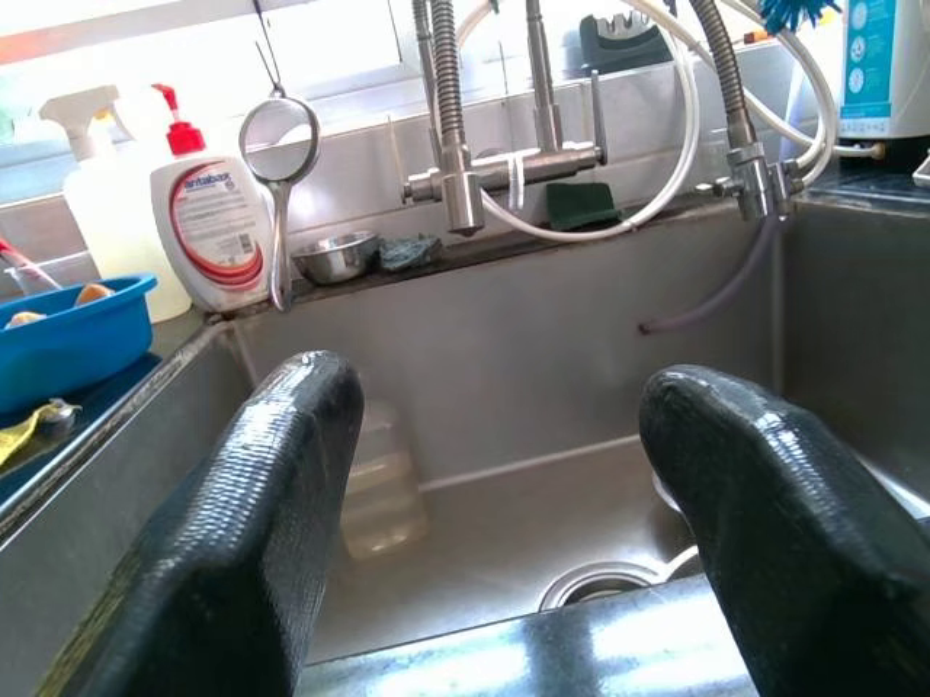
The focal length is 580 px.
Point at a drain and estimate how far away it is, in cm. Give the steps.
Location: (605, 580)
Endpoints: (545, 593), (648, 568)
Apparent span = sqrt((648 - 545)**2 + (593 - 568)**2) = 106 px
Actual span ~ 8.3 cm
Depth = focal length * actual span / apparent span = 580 * 8.3 / 106 = 45.4 cm
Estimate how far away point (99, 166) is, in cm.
50.3
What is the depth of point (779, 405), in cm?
7.3
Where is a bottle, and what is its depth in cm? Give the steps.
Location: (208, 204)
Endpoints: (173, 90), (238, 307)
Apparent span = sqrt((238 - 173)**2 + (307 - 90)**2) = 227 px
Actual span ~ 18.9 cm
Depth = focal length * actual span / apparent span = 580 * 18.9 / 227 = 48.3 cm
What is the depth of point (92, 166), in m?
0.504
